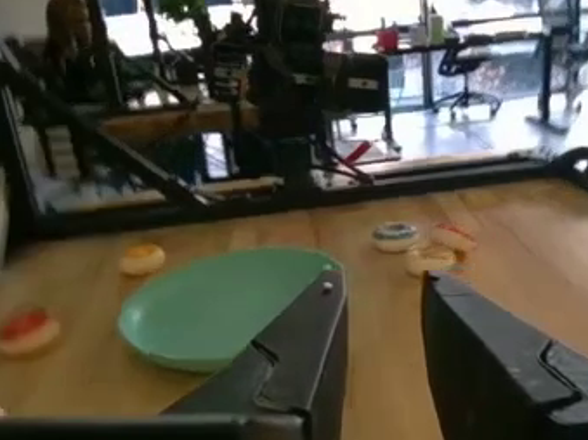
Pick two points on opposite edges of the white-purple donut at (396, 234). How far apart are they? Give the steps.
Actual size: about 4.9 cm
Edges: (373, 237), (418, 237)
Size in the image = 418 - 373 = 45 px
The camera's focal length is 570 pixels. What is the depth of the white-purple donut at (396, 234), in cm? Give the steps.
Depth = focal length * actual size / size in the image = 570 * 4.9 / 45 = 62.1 cm
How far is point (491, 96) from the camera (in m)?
3.98
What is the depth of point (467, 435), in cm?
8.2
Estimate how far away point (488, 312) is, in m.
0.09
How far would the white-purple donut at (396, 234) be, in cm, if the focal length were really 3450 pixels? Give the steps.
Depth = focal length * actual size / size in the image = 3450 * 4.9 / 45 = 375.7 cm
